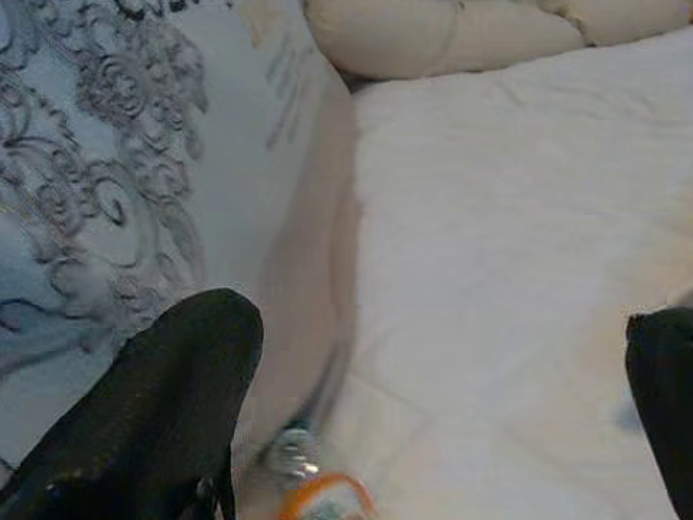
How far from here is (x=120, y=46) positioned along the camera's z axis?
294 mm

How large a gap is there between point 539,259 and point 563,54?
2.162 ft

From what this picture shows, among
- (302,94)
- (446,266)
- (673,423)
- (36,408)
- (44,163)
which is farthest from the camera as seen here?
(302,94)

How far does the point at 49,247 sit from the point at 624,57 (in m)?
0.959

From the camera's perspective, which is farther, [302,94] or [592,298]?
[302,94]

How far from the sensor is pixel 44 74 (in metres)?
0.229

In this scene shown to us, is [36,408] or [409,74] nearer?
[36,408]

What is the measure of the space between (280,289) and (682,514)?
0.331 meters

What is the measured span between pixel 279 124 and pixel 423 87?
1.613 feet

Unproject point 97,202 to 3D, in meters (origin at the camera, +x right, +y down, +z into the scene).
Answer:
(-0.093, -0.021, 0.228)

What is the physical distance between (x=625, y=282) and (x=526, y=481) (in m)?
0.207

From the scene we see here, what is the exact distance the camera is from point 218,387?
84 mm

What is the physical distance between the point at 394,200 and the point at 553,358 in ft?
0.992

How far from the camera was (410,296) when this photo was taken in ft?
1.572

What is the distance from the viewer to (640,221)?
0.516m

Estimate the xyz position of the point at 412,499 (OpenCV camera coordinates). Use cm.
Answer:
(3.5, 13.1, 31.5)

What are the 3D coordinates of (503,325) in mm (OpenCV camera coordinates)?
(114, 49, 424)

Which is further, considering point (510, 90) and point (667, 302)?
point (510, 90)

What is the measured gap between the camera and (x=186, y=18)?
0.396 meters

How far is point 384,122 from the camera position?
84.8 centimetres

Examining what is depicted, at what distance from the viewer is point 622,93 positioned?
2.653 ft

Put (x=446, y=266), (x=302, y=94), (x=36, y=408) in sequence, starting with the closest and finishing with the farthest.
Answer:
(x=36, y=408)
(x=446, y=266)
(x=302, y=94)

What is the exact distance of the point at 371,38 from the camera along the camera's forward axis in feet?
3.197
